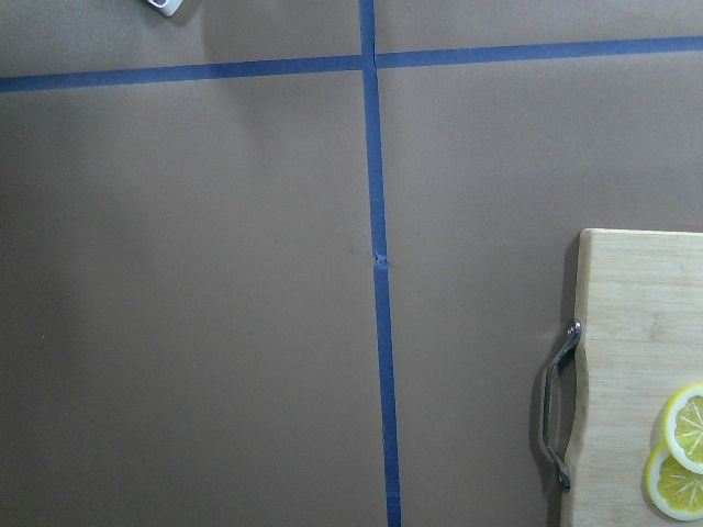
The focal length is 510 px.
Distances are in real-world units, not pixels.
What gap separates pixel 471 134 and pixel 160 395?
0.930 ft

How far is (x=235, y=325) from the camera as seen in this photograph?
35.8 cm

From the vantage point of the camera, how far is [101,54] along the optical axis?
349 millimetres

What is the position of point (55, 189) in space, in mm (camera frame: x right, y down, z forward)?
(-206, -54, 354)

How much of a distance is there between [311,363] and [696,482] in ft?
0.891

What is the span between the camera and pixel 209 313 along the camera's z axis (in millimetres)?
358

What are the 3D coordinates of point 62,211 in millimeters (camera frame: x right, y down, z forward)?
(-201, -38, 354)

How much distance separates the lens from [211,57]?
34.9cm

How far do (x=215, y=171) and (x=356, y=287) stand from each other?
0.126 metres

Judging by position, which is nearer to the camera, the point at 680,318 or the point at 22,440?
the point at 680,318

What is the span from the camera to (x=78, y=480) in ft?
1.194

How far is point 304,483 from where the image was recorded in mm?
363

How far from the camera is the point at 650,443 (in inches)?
13.52

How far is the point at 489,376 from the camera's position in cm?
35.9

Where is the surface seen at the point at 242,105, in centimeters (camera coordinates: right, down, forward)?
(-7.5, -11.0, 35.1)

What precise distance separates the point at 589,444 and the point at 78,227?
380 millimetres

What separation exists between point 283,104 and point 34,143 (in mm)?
175

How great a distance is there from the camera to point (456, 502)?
36.3 cm

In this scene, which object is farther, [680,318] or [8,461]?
[8,461]

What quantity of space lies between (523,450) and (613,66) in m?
0.274
